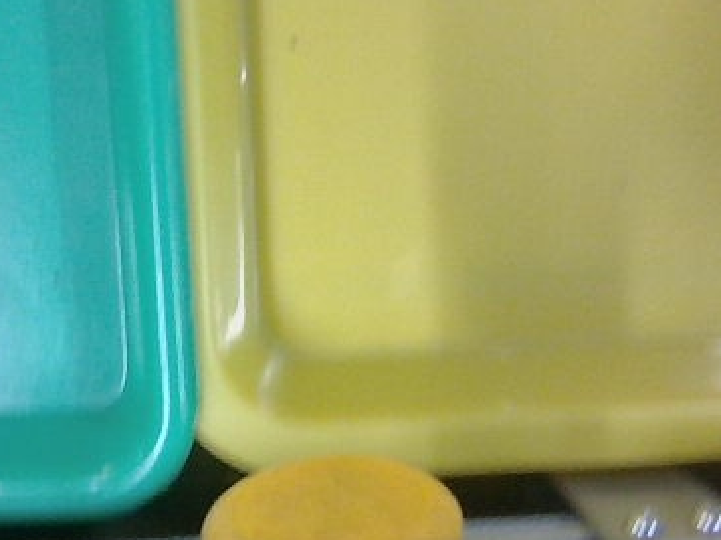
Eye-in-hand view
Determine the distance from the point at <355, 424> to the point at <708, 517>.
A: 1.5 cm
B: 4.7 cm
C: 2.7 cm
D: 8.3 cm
D
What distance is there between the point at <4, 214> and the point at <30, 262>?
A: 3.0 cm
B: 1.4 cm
B
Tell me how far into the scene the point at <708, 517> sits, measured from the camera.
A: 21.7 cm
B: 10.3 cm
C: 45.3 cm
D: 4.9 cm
A
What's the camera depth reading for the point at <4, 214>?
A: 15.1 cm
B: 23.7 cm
B
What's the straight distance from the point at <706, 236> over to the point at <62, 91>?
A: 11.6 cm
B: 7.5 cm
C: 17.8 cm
C
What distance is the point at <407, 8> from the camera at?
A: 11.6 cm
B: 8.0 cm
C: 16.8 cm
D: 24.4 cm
D
